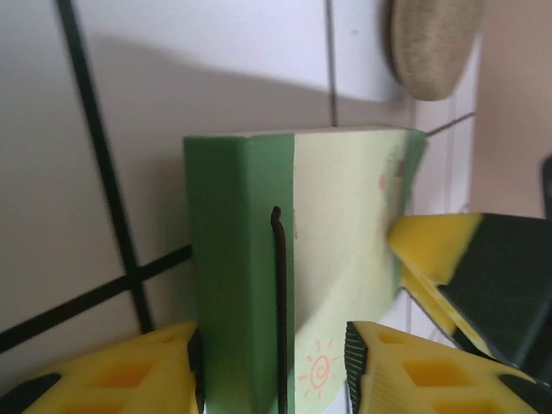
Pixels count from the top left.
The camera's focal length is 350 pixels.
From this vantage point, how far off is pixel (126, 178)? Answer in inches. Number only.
3.2
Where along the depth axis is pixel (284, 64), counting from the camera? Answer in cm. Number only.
11.9
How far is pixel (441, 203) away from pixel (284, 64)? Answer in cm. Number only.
24.0
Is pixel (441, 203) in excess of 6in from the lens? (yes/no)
yes
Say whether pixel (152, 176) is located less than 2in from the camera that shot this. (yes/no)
no
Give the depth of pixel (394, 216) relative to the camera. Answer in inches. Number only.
6.7
